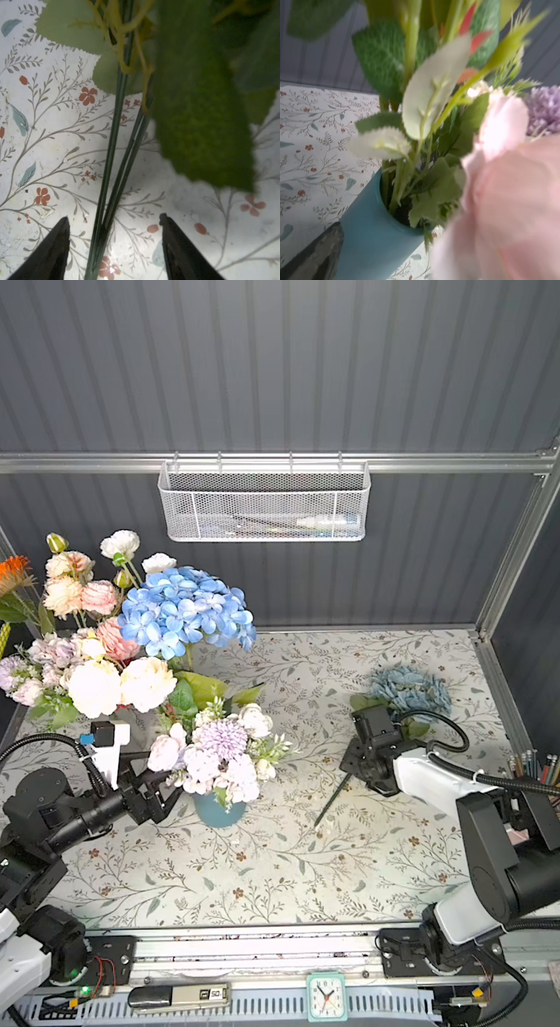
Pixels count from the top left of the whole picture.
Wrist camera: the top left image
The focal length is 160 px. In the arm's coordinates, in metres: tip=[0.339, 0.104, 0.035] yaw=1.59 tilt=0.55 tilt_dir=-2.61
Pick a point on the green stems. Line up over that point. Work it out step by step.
Green stems: pixel (109, 169)
Going straight down, the gripper lands at: (124, 208)
Gap right in the image ≈ -0.011 m
Gap up in the image ≈ 0.028 m
Image right, in the arm's axes = (cos(yaw), sin(yaw)) = (cos(1.59), sin(1.59)) = (-0.019, 1.000)
Image up, in the arm's axes = (-sin(yaw), cos(yaw)) = (-1.000, -0.019)
Move = gap right × image right + gap up × image up = -0.011 × (-0.019, 1.000) + 0.028 × (-1.000, -0.019) = (-0.028, -0.012) m
New position = tip + move = (0.339, 0.104) + (-0.028, -0.012) = (0.311, 0.092) m
Distance to move = √((-0.028)² + (-0.012)²) = 0.030 m
Lined up already (within 0.02 m)? 0.030 ≥ 0.02, so no
